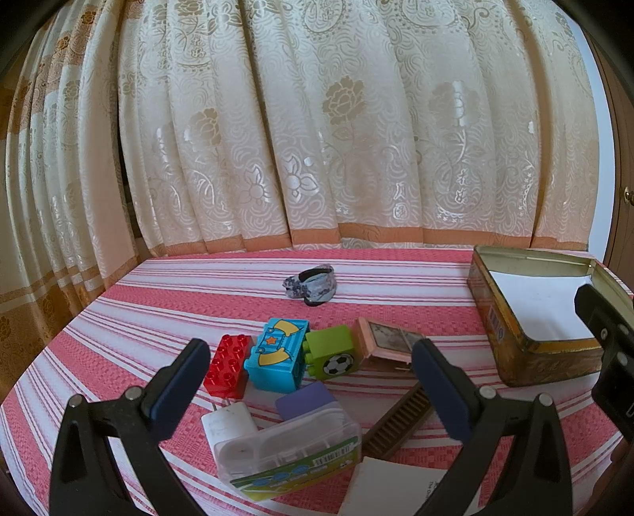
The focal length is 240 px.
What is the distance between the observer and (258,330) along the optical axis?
0.26 metres

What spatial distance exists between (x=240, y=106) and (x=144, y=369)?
404mm

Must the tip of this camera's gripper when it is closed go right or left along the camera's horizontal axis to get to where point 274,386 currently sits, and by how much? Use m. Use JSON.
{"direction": "left", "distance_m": 0.029}

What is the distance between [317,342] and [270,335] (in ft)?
0.14

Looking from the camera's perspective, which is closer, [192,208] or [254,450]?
[254,450]

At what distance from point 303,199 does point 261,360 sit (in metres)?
0.29

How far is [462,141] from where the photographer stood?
30.3cm

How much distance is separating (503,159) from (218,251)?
60.7cm

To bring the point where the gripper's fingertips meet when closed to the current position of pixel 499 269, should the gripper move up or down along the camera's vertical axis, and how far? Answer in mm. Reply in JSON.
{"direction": "up", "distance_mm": 37}

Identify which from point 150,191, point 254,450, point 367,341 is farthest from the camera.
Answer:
point 150,191

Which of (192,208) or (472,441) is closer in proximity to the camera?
(472,441)

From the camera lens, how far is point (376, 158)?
0.35 m

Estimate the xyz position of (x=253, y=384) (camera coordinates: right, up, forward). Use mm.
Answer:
(-50, -99, 192)

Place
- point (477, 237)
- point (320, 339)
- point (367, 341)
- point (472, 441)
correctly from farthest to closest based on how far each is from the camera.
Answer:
point (477, 237), point (320, 339), point (367, 341), point (472, 441)

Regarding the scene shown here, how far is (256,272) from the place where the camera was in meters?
0.39

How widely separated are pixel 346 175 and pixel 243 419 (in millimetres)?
388

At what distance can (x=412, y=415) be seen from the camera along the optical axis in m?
0.14

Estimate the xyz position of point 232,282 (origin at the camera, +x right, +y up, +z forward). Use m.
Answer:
(-0.123, -0.017, 0.371)

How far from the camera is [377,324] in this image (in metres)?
0.19

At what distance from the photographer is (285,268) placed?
39.2cm

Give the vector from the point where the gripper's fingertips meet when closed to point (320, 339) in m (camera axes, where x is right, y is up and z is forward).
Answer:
(0.009, -0.022, 0.066)

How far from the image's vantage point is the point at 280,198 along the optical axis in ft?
1.37

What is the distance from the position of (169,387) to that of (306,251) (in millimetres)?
384

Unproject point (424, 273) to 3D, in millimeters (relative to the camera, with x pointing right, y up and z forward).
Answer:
(170, -3, 331)

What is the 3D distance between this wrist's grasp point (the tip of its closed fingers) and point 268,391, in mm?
94

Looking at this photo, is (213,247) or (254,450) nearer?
(254,450)

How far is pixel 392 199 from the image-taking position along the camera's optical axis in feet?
1.25
